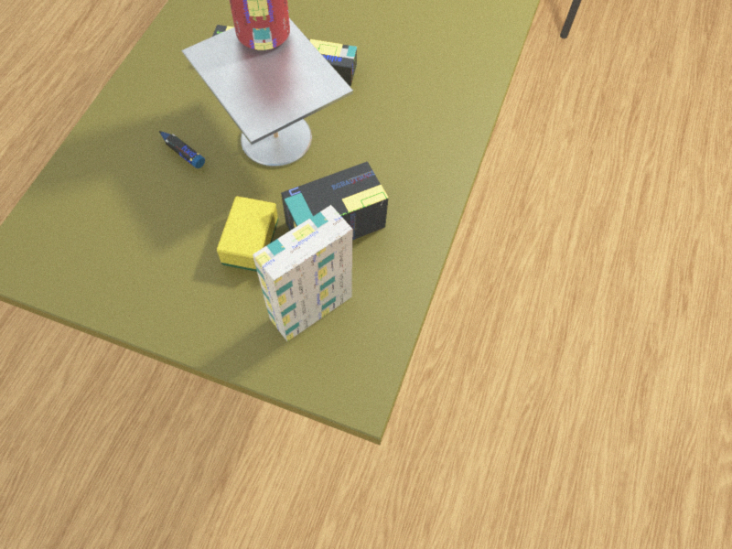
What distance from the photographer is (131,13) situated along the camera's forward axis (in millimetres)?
2329

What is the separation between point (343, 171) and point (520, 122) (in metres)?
1.464

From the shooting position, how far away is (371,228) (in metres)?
0.870

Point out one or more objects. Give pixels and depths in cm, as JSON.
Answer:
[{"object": "box", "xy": [306, 272], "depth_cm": 69.2}]

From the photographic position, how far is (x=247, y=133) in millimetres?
779

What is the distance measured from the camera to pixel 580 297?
1.859 meters

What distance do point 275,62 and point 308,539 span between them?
3.780ft

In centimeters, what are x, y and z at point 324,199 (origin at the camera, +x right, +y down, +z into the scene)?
(-5.2, -9.5, 81.7)

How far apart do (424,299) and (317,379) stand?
0.172m

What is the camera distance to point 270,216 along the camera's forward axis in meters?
0.843

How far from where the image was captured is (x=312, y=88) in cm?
81.4

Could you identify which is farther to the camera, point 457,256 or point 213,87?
point 457,256

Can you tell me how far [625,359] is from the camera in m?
1.777

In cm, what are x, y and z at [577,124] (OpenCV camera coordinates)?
(70.0, -49.4, 214.8)

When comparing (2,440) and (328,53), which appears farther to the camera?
(2,440)

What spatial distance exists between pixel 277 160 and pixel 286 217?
11.2 cm

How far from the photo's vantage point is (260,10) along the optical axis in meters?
0.778

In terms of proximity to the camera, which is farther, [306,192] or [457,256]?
[457,256]
